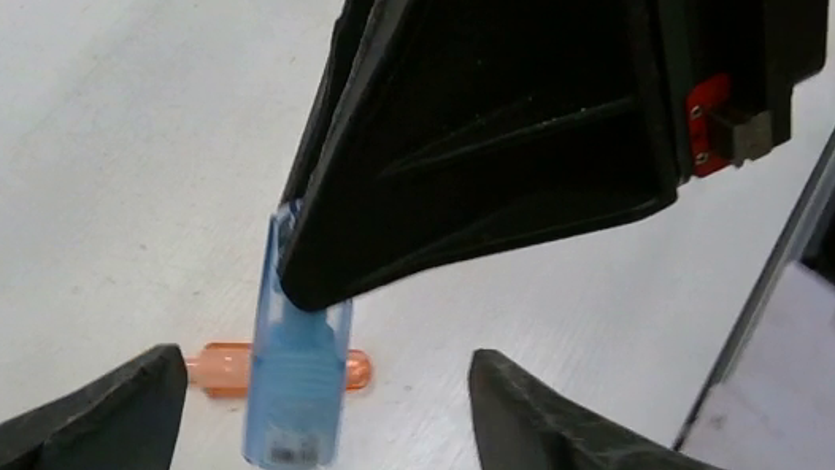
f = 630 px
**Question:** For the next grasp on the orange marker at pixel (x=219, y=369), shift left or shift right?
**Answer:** left

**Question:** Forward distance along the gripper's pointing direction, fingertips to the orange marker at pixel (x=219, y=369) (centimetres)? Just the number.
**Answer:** 8

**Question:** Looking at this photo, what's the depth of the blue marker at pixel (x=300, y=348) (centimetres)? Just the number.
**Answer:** 15

